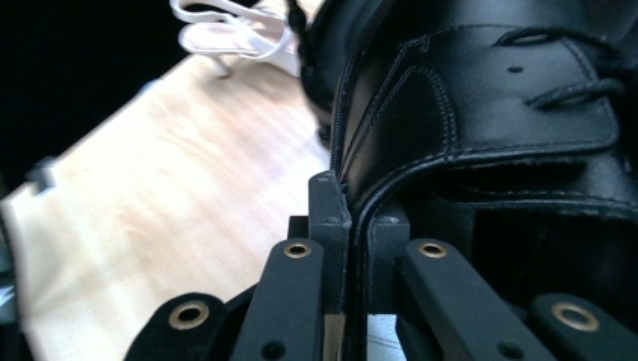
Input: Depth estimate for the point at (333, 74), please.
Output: 26.0 centimeters
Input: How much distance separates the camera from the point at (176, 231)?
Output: 34.5 centimeters
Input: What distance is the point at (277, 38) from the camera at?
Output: 40.3 centimeters
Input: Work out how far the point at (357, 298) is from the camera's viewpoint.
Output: 8.1 centimeters
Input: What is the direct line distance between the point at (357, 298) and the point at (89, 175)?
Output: 44.0 centimeters
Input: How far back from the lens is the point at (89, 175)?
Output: 40.6 centimeters
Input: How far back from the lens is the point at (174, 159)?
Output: 39.1 centimeters
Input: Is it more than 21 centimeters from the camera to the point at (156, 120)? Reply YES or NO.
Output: YES
